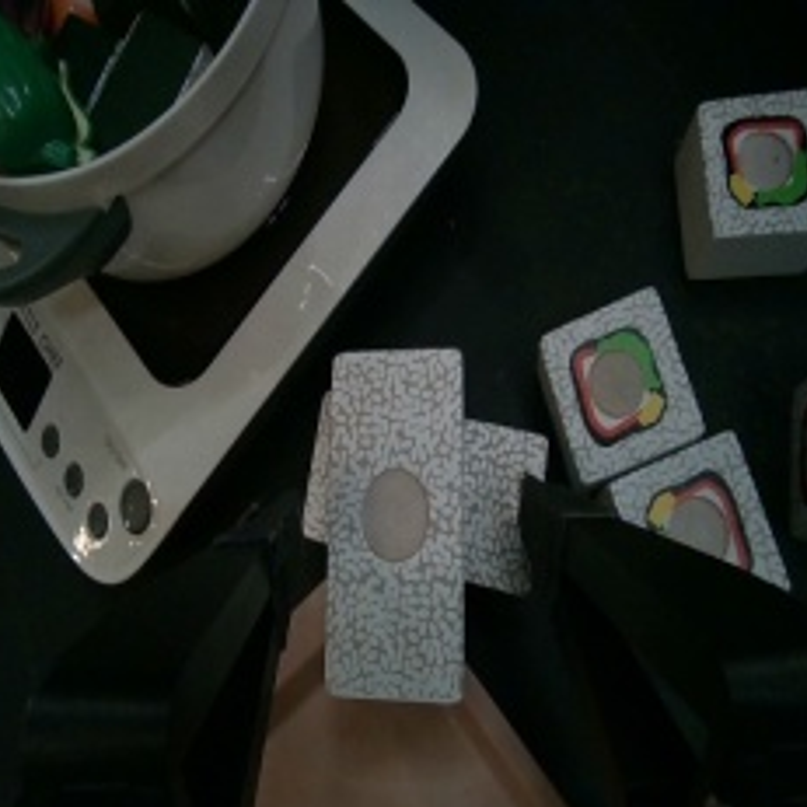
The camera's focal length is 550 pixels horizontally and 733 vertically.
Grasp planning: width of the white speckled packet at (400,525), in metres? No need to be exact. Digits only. 0.04
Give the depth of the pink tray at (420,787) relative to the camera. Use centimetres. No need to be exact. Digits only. 17
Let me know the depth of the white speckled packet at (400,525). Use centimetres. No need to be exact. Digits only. 15
